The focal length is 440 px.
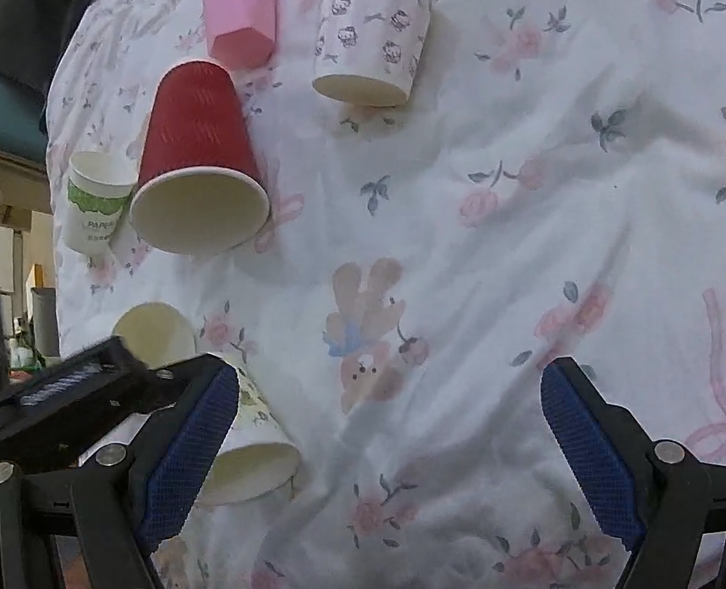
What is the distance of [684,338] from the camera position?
13.5 centimetres

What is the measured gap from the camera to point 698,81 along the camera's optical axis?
0.13 m

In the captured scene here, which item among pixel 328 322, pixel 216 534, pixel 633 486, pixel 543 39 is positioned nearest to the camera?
pixel 633 486

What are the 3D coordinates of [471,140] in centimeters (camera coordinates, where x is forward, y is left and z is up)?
(20.2, -5.4, 7.6)

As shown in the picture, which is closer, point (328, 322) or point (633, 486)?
point (633, 486)

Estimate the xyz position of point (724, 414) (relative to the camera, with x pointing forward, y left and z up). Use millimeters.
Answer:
(116, -131, -49)

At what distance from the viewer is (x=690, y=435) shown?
0.12 metres

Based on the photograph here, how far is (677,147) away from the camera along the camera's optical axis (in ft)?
0.47

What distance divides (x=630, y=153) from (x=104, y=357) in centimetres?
23.2

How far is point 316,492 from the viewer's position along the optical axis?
226 mm

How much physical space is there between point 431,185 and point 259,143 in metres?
0.14

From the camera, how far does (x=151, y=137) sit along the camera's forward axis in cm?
24.3

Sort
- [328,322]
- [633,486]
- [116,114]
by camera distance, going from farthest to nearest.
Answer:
1. [116,114]
2. [328,322]
3. [633,486]

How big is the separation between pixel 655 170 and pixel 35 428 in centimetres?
26.7

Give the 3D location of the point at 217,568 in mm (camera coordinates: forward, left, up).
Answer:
(257, 105, -198)

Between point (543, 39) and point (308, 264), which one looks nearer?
point (543, 39)

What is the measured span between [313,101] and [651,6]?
210 millimetres

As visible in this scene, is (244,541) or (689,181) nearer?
(689,181)

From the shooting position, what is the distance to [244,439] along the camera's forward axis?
207mm

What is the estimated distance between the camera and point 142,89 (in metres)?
0.40

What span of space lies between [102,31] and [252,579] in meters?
0.70

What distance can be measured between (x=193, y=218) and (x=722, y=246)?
277 mm

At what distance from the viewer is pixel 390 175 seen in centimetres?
22.7
